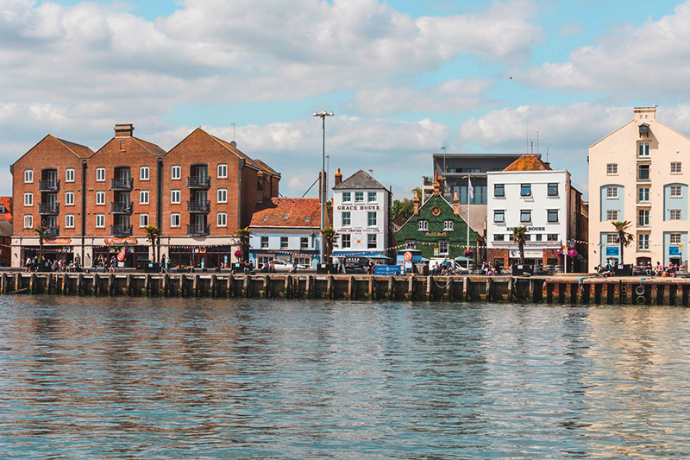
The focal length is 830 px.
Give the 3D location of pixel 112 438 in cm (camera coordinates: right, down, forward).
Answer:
(-514, 462, 1839)

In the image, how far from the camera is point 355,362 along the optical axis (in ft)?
99.5

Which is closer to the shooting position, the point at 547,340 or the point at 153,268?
the point at 547,340

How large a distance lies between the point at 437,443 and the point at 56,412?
31.5 feet

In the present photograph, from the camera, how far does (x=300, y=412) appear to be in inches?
835

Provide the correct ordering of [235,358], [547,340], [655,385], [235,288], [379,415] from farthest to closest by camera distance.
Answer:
[235,288] → [547,340] → [235,358] → [655,385] → [379,415]

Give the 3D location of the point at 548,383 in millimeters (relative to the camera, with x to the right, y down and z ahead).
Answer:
(6296, 4759, 25781)

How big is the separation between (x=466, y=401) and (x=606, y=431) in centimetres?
441

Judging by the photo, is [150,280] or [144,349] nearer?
[144,349]

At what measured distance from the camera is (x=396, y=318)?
4838 cm

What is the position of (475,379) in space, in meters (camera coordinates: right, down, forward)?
(4.18, 4.77, 26.59)

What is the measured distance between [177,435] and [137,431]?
100cm

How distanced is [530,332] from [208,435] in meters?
25.2

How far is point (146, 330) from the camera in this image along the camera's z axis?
40469 mm

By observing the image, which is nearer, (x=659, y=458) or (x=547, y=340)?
(x=659, y=458)

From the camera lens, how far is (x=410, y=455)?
17391mm

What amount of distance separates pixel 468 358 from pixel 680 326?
714 inches

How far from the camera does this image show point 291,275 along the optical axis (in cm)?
6794

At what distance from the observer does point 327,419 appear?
2059cm

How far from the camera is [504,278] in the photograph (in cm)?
6397

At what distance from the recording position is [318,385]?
25.1 m

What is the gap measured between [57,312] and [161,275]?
1960cm

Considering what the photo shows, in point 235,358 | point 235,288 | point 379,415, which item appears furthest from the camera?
point 235,288
